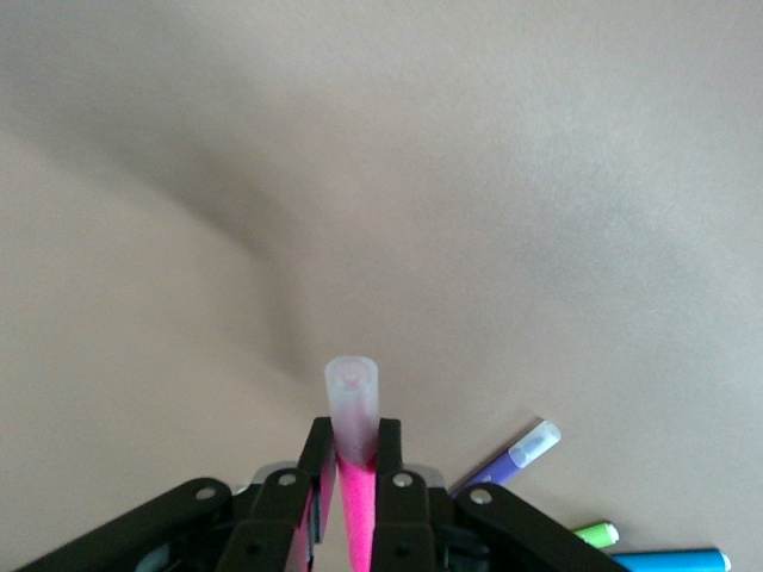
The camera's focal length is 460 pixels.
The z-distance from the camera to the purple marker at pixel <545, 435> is 30.7 cm.
